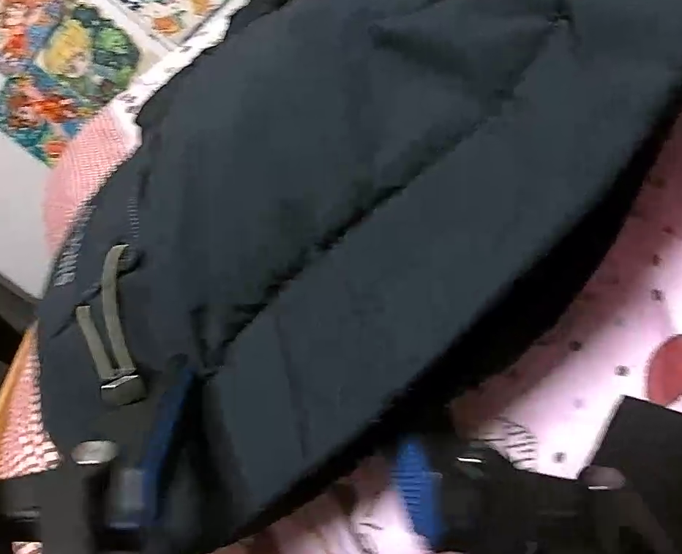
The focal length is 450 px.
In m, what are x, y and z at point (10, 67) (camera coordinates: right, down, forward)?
(-1.011, -0.649, 1.013)

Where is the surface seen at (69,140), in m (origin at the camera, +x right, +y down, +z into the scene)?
(-0.853, -0.431, 1.197)

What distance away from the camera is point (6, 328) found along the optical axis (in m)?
1.526

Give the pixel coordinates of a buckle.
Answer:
[123,389]

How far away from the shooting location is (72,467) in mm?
64

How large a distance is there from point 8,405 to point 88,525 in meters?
0.475

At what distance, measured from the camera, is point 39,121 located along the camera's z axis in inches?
44.61

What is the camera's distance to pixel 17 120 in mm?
1105

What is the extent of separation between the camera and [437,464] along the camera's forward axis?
77 mm

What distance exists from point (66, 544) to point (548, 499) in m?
0.075

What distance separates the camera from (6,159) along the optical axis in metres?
1.154

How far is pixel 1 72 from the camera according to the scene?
1008 millimetres

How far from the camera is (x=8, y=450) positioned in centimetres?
30.4
